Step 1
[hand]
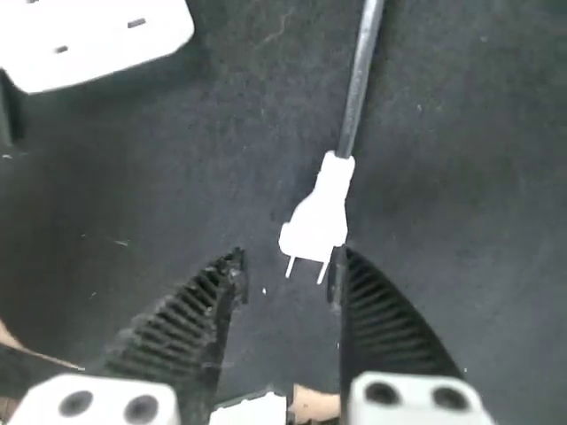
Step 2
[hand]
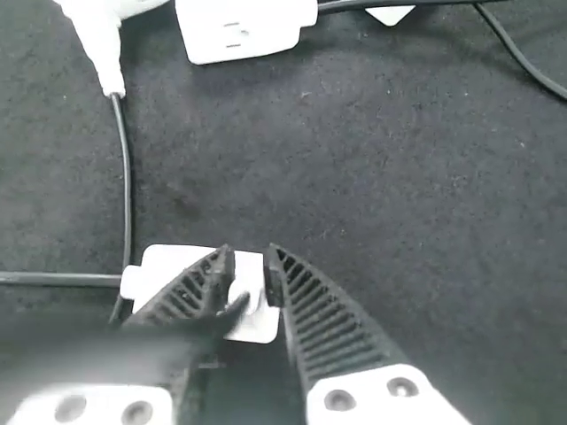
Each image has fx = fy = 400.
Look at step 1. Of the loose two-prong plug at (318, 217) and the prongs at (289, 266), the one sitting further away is the prongs.
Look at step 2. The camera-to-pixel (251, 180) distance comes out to six inches.
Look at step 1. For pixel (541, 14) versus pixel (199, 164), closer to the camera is pixel (541, 14).
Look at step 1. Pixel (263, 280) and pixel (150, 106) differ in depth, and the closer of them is pixel (150, 106).
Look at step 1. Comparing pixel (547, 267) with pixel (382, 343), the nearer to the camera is pixel (382, 343).
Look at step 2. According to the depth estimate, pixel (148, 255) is six inches from the camera.
